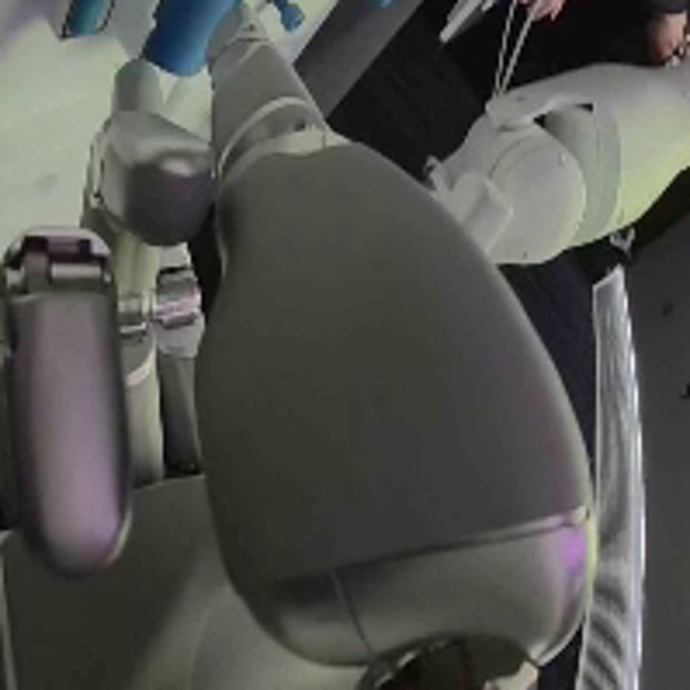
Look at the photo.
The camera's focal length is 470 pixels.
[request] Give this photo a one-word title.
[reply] Robotics
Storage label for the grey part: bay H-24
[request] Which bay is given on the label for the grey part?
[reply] Bay H-24
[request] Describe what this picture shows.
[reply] A close view of smooth grey and off-white mechanical parts, with something blue at the top left and part of a person's hands at the top right.
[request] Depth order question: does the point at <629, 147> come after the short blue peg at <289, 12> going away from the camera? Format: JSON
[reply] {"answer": true}
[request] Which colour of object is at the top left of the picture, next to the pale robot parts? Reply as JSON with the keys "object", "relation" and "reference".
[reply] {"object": "blue object", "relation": "next to", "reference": "pale robot parts"}
